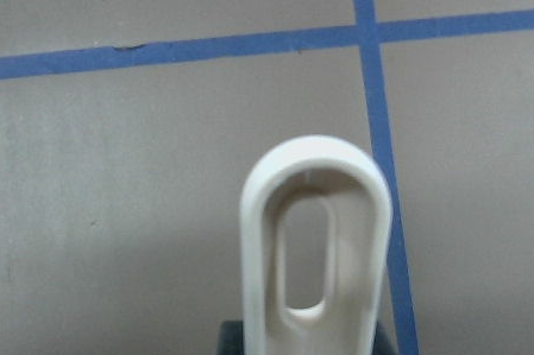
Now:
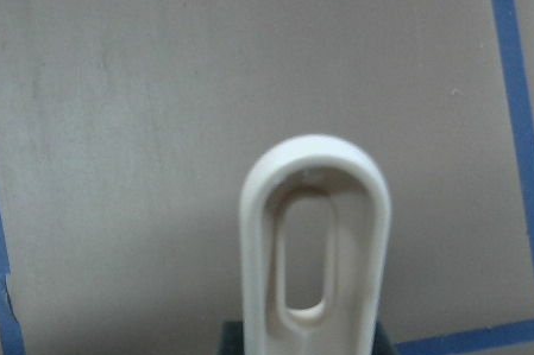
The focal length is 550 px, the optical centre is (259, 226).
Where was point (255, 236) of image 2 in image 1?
moved
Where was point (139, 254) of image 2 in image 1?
out of view
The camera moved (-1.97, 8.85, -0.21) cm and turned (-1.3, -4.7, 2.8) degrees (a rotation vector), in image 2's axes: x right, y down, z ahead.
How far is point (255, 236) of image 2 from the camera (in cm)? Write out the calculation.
In image 1: it moved, so can't triangulate
Estimated depth ~ 13.2 cm
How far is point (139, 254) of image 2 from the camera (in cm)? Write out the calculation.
In image 1: out of view, so can't triangulate
Estimated depth ~ 24.8 cm
